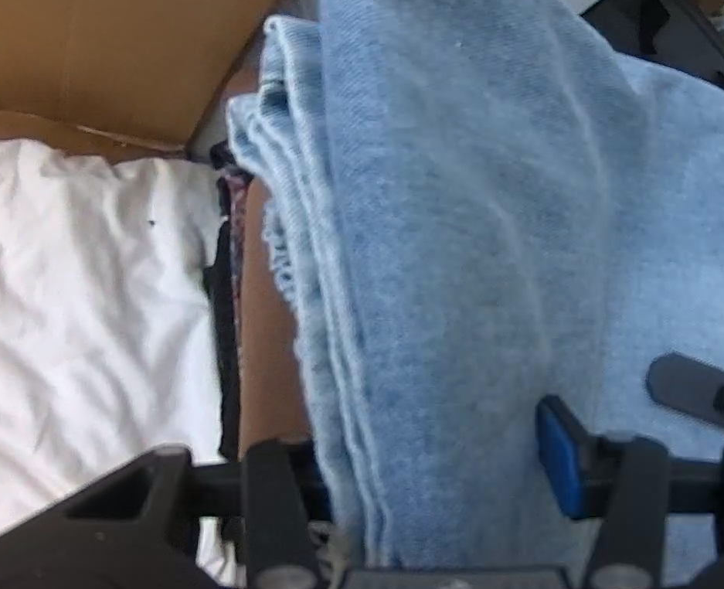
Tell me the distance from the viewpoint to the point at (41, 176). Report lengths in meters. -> 0.317
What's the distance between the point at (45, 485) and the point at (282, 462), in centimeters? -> 24.8
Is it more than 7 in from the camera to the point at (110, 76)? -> Yes.
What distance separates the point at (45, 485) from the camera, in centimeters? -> 26.6
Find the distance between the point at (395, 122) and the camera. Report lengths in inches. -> 4.0
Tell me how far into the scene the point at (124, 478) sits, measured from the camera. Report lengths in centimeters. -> 8.5
